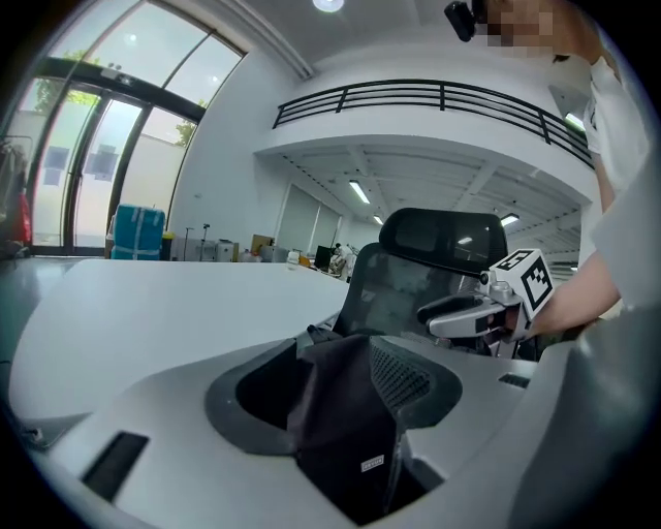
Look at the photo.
(1) Report the point-to-point distance between the spot at pixel (x=304, y=152) and the spot at pixel (x=355, y=271). Answer in centimeters. Format: JSON
Solution: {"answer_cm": 309}
(2) The spot at pixel (x=292, y=121) and the spot at pixel (x=369, y=231): distance (centimeters)? Format: JSON
Solution: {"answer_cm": 410}
(3) Work out how far the spot at pixel (x=308, y=206) is from the camera's viewpoint. Answer in centimeters. Format: JSON
Solution: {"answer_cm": 431}
(4) the spot at pixel (x=237, y=151) further from lens than the spot at pixel (x=468, y=207)
Format: JSON
Solution: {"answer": false}
(5) Which object lies further away from the lens, the spot at pixel (x=304, y=152) or the spot at pixel (x=369, y=231)? Format: JSON
Solution: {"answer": "spot at pixel (x=369, y=231)"}
(6) Depth reading at the spot at pixel (x=355, y=271) (centimeters)? Format: JSON
Solution: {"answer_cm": 54}
